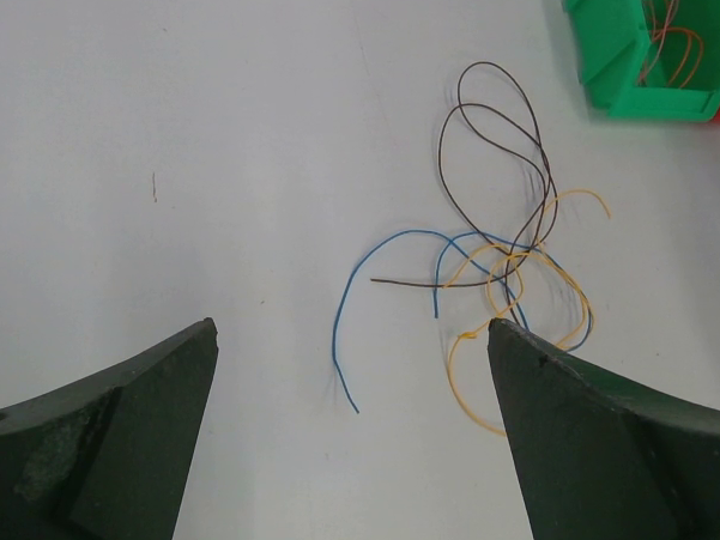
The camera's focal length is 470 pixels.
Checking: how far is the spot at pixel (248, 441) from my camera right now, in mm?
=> The distance between the lens and the spot at pixel (248, 441) is 335 millimeters.
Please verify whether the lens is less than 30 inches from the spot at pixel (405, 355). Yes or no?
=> Yes.
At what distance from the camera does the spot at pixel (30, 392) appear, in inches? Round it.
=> Along the camera's viewing axis, the spot at pixel (30, 392) is 12 inches out.
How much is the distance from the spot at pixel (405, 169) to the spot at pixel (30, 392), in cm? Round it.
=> The spot at pixel (405, 169) and the spot at pixel (30, 392) sit about 33 centimeters from each other.
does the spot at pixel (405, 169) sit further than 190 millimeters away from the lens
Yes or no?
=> Yes.
